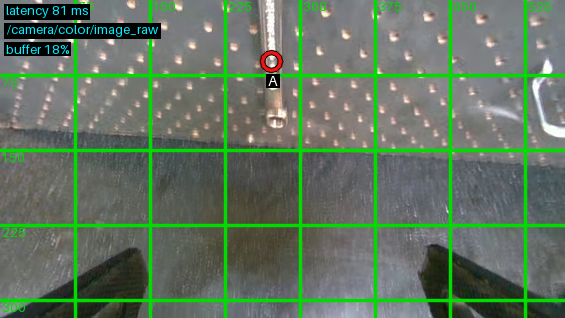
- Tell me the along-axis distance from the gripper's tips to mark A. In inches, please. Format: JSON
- {"value_in": 4.7}
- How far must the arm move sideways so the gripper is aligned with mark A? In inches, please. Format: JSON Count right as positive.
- {"right_in": -0.4}
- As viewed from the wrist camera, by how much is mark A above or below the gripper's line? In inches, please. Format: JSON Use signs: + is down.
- {"down_in": -1.9}
